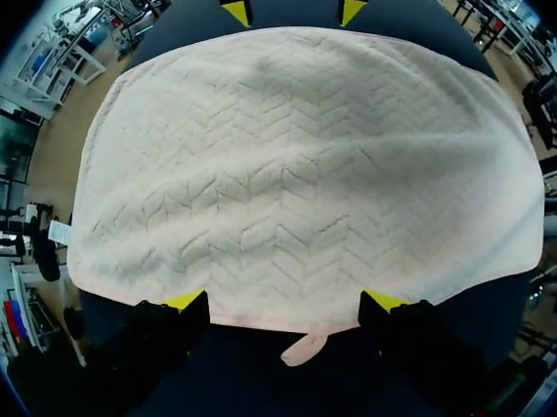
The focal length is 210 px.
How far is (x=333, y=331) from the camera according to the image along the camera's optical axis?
0.133 m

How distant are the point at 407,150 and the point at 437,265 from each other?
0.101m

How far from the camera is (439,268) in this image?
13.2 cm

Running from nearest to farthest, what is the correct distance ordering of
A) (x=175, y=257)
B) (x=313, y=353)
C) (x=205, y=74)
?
(x=313, y=353) → (x=175, y=257) → (x=205, y=74)

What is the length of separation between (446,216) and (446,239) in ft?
0.067

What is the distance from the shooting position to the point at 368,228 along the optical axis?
0.143m

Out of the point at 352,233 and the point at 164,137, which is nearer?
the point at 352,233

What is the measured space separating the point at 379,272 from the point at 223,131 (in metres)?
0.172

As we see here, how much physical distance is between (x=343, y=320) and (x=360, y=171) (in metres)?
0.115

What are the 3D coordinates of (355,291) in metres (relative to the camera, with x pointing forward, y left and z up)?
(0.137, -0.057, -0.061)

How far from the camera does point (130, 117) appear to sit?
0.618ft

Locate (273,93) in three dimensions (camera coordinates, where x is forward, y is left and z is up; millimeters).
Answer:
(166, 5, 104)

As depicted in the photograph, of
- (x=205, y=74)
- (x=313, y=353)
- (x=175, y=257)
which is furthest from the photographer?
(x=205, y=74)

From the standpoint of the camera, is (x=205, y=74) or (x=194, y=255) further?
(x=205, y=74)

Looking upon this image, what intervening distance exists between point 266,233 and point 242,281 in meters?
0.040

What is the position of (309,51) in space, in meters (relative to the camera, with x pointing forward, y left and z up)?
(0.169, -0.032, 0.165)

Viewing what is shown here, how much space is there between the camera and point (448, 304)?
124 mm

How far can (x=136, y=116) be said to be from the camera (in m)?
0.187

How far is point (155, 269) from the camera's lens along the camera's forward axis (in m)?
0.154

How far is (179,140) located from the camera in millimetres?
172

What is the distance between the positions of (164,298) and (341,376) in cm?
16.6

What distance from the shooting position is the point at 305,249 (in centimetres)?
14.5

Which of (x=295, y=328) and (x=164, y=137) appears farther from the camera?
(x=164, y=137)
